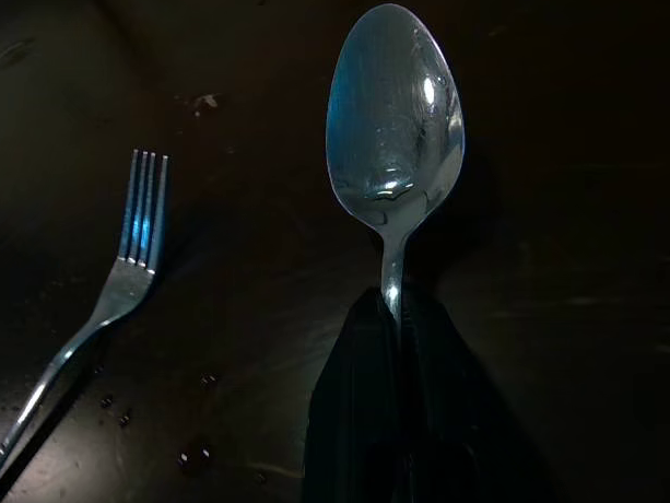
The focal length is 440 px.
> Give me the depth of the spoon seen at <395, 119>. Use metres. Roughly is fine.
It's 0.12 metres away.
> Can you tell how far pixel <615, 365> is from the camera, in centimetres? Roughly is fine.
Maybe 10 centimetres.
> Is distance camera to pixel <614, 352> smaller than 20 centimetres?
yes
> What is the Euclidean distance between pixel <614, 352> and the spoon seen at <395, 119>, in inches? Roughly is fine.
My estimate is 3 inches.
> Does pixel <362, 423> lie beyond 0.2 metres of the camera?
no
